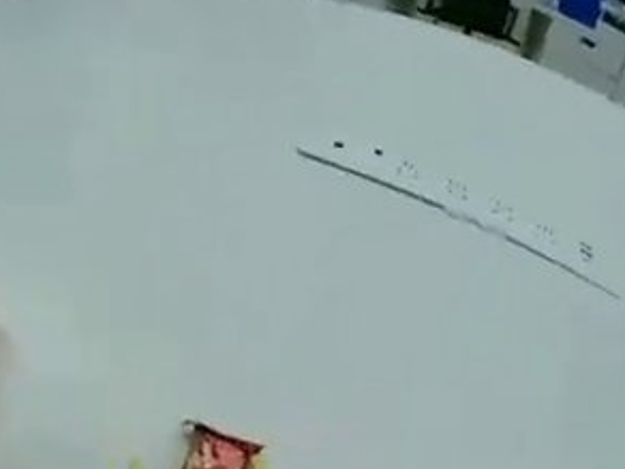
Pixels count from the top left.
The distance from the camera to the long white strip at (x=459, y=213) is 34 cm.
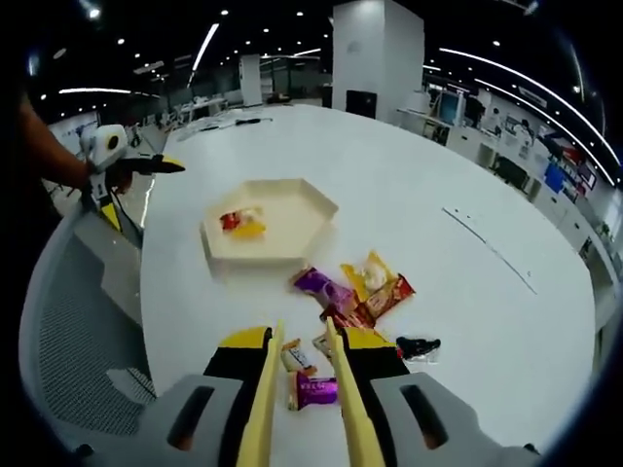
The distance from the camera to the container at (x=282, y=204) is 37 cm.
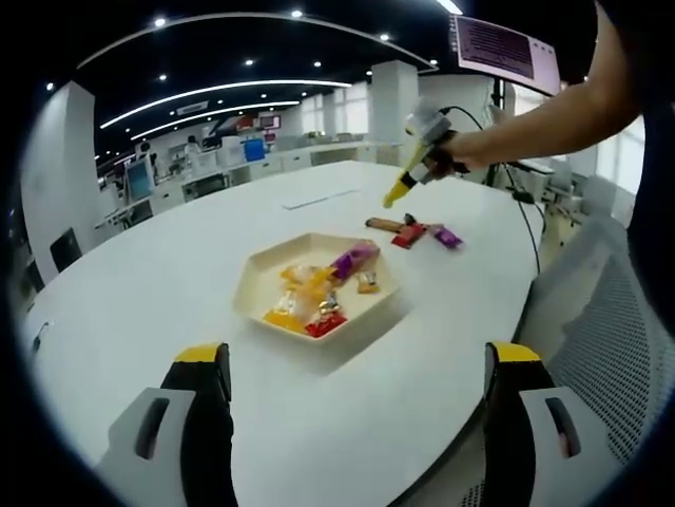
The distance from the camera to the brown snack bar at (x=384, y=224) is 46 cm.
